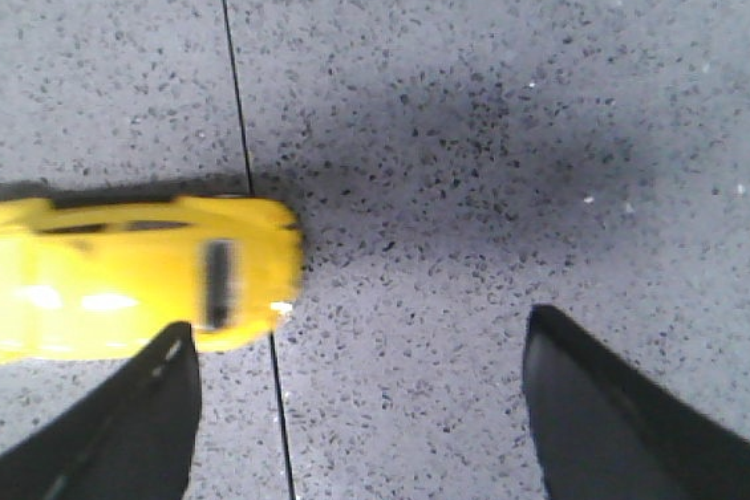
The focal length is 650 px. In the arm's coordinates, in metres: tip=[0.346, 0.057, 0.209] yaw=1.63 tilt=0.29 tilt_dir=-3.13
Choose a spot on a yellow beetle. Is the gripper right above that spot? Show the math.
Yellow beetle: pixel (110, 272)
Going straight down, the gripper lands at: (365, 261)
Gap right in the picture ≈ -0.073 m
Gap up in the picture ≈ 0.003 m
Picture right, in the arm's axes = (cos(yaw), sin(yaw)) = (cos(1.63), sin(1.63)) = (-0.059, 0.998)
Picture up, in the arm's axes = (-sin(yaw), cos(yaw)) = (-0.998, -0.059)
Move = gap right * picture right + gap up * picture up = -0.073 * (-0.059, 0.998) + 0.003 * (-0.998, -0.059) = (0.001, -0.073) m
Goal = tip + move = (0.346, 0.057) + (0.001, -0.073) = (0.347, -0.016) m
Distance to move = sqrt(0.001^2 + (-0.073)^2) = 0.073 m
Lined up (within 0.02 m)? 0.073 >= 0.02, so no
